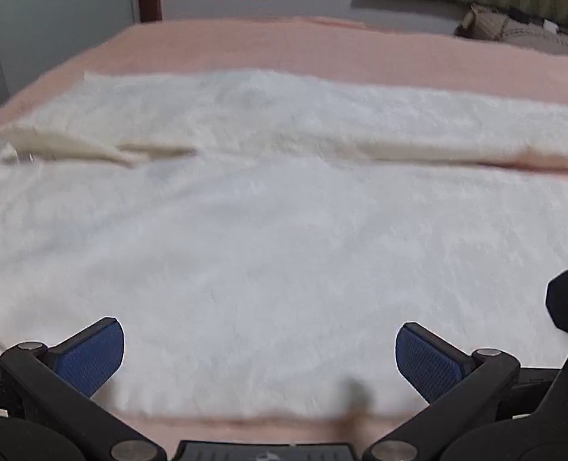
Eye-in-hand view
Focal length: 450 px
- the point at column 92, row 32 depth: 115.5 centimetres
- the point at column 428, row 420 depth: 7.2 centimetres
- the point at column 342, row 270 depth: 23.3 centimetres
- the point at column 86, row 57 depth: 55.5 centimetres
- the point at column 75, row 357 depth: 10.8 centimetres
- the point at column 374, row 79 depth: 50.3 centimetres
